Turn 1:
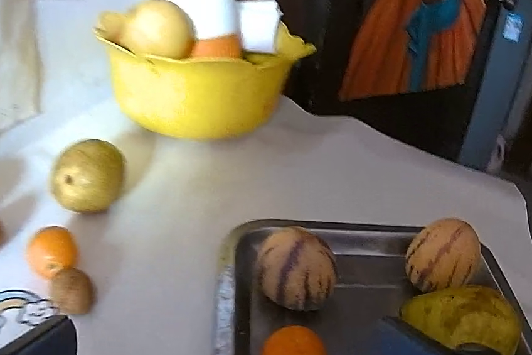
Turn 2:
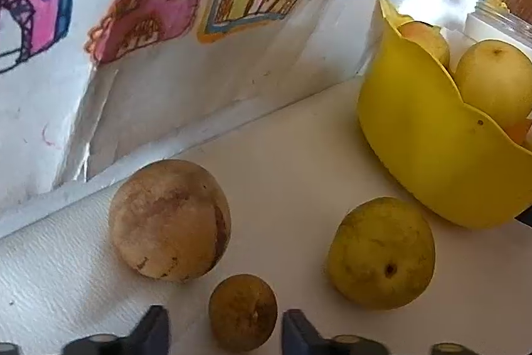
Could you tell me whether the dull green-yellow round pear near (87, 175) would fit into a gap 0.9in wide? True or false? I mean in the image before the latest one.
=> False
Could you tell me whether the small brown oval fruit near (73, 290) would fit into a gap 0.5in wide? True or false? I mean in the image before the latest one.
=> False
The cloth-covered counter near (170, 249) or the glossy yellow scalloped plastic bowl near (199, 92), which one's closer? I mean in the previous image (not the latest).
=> The cloth-covered counter, it seems.
